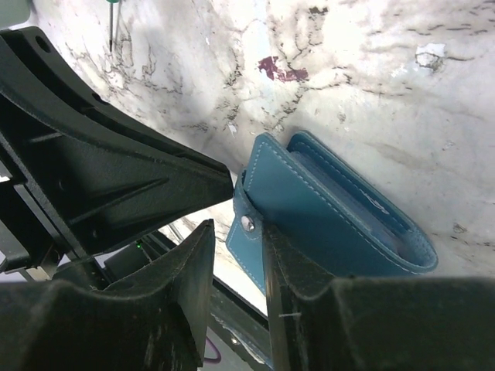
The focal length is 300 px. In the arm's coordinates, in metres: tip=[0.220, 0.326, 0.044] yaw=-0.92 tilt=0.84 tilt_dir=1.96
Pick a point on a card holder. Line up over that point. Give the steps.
Card holder: at (298, 187)
Where the gripper would land: (251, 218)
Gap right in the picture: about 0.025 m
Gap up in the picture: about 0.033 m
Picture right, in the arm's axes = (cos(yaw), sin(yaw)) = (cos(-0.92), sin(-0.92)) = (0.606, -0.796)
Picture up, in the arm's axes = (-sin(yaw), cos(yaw)) = (0.796, 0.606)
Move = gap right * picture right + gap up * picture up = 0.025 * (0.606, -0.796) + 0.033 * (0.796, 0.606) = (0.041, 0.000) m
Target = tip + move = (0.220, 0.326) + (0.041, 0.000) = (0.261, 0.326) m
Length of the move = sqrt(0.041^2 + 0.000^2) = 0.041 m
Lined up before moving (within 0.02 m)? 0.041 >= 0.02, so no
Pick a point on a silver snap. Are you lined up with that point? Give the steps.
Silver snap: at (248, 224)
Where the gripper would land: (251, 218)
Gap right in the picture: about -0.002 m
Gap up in the picture: about -0.004 m
Picture right, in the arm's axes = (cos(yaw), sin(yaw)) = (cos(-0.92), sin(-0.92)) = (0.606, -0.796)
Picture up, in the arm's axes = (-sin(yaw), cos(yaw)) = (0.796, 0.606)
Move = gap right * picture right + gap up * picture up = -0.002 * (0.606, -0.796) + (-0.004) * (0.796, 0.606) = (-0.004, -0.001) m
Target = tip + move = (0.220, 0.326) + (-0.004, -0.001) = (0.216, 0.325) m
Length of the move = sqrt((-0.004)^2 + (-0.001)^2) = 0.004 m
Lined up (within 0.02 m)? 0.004 < 0.02, so yes
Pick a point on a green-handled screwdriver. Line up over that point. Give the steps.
Green-handled screwdriver: at (110, 42)
Where the gripper would land: (251, 218)
Gap right in the picture: about -0.160 m
Gap up in the picture: about 0.057 m
Picture right, in the arm's axes = (cos(yaw), sin(yaw)) = (cos(-0.92), sin(-0.92)) = (0.606, -0.796)
Picture up, in the arm's axes = (-sin(yaw), cos(yaw)) = (0.796, 0.606)
Move = gap right * picture right + gap up * picture up = -0.160 * (0.606, -0.796) + 0.057 * (0.796, 0.606) = (-0.052, 0.162) m
Target = tip + move = (0.220, 0.326) + (-0.052, 0.162) = (0.168, 0.488) m
Length of the move = sqrt((-0.052)^2 + 0.162^2) = 0.170 m
Lined up before moving (within 0.02 m)? 0.170 >= 0.02, so no
